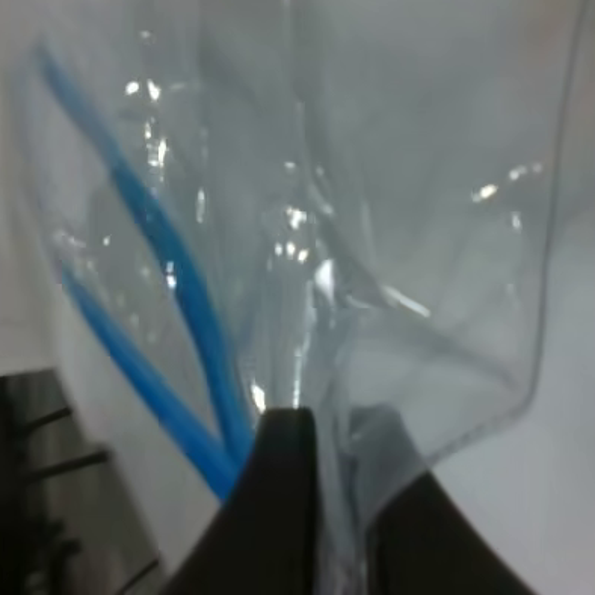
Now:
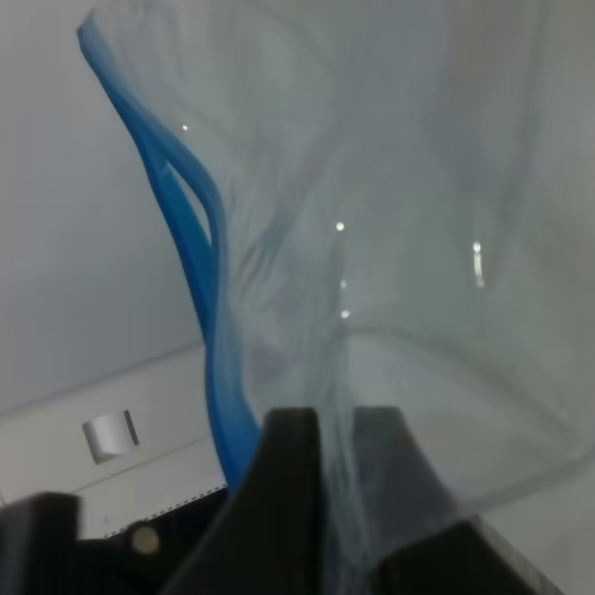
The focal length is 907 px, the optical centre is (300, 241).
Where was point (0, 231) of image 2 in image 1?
out of view
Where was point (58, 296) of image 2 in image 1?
out of view
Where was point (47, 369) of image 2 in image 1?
out of view
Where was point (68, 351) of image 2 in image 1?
out of view
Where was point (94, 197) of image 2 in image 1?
out of view
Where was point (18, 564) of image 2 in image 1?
on the gripper
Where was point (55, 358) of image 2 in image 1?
out of view
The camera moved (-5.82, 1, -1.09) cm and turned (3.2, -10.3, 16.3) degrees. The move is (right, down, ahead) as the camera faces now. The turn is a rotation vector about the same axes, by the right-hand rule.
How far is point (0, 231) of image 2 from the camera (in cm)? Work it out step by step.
In image 1: out of view, so can't triangulate
Depth by eye: about 80.4 cm
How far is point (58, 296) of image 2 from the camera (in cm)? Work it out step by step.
In image 1: out of view, so can't triangulate
Depth by eye: about 85.3 cm
